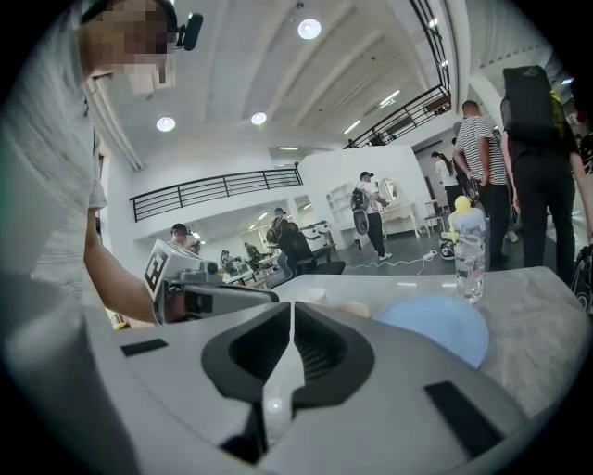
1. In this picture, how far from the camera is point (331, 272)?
about 1.60 meters
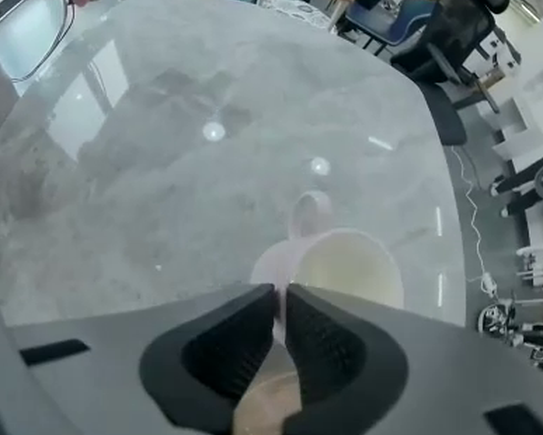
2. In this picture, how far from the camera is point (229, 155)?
about 0.21 meters
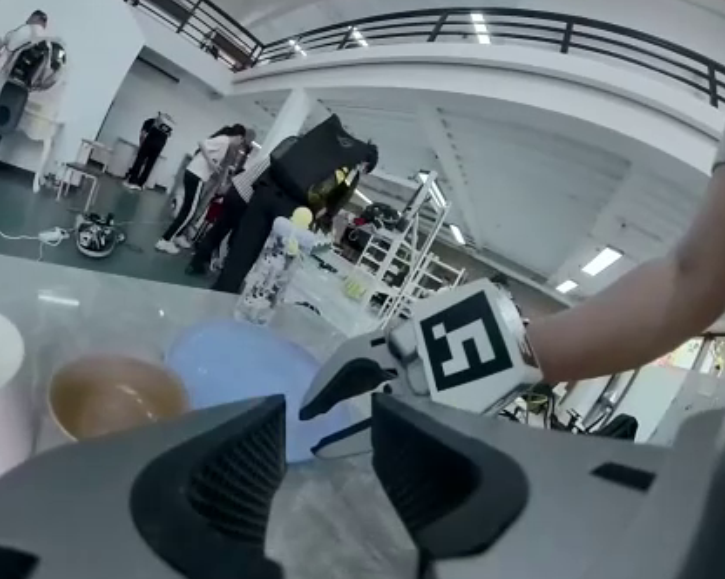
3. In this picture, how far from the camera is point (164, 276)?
about 1.87 meters
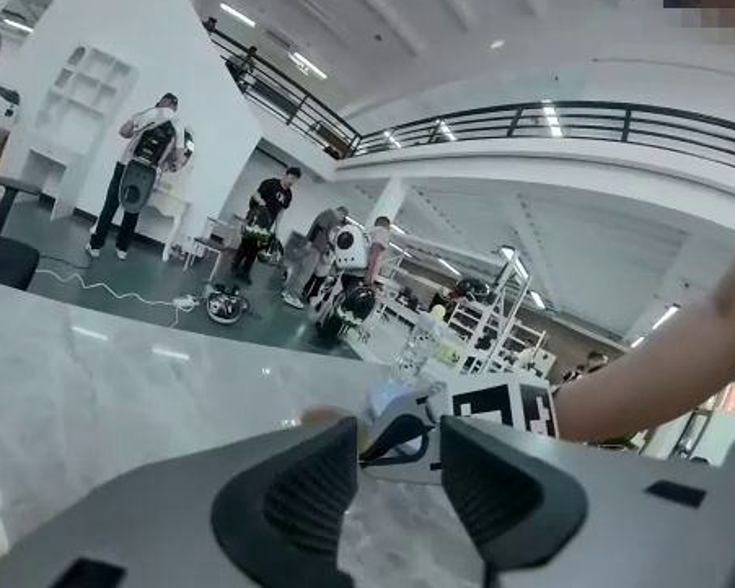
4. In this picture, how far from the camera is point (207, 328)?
about 1.89 meters
